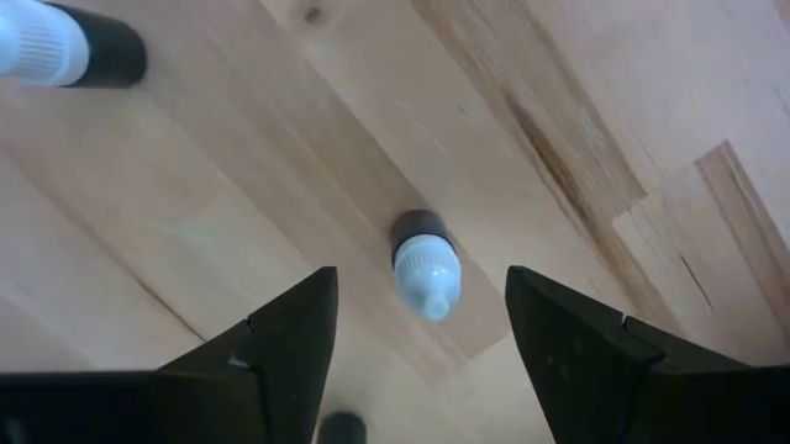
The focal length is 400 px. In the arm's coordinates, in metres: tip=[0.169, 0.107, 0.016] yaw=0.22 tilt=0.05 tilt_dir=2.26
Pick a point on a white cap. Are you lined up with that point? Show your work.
White cap: pixel (425, 267)
Going straight down, the gripper lands at: (431, 288)
Error right in the picture ~ -0.003 m
Error up in the picture ~ 0.011 m
Picture right, in the arm's axes = (cos(yaw), sin(yaw)) = (cos(0.22), sin(0.22)) = (0.976, 0.218)
Picture up, in the arm's axes = (-sin(yaw), cos(yaw)) = (-0.218, 0.976)
Move = error right * picture right + error up * picture up = -0.003 * (0.976, 0.218) + 0.011 * (-0.218, 0.976) = (-0.005, 0.010) m
Target = tip + move = (0.169, 0.107) + (-0.005, 0.010) = (0.164, 0.117) m
Distance to move = sqrt((-0.005)**2 + 0.010**2) = 0.011 m
Lined up (within 0.02 m)? 0.011 < 0.02, so yes
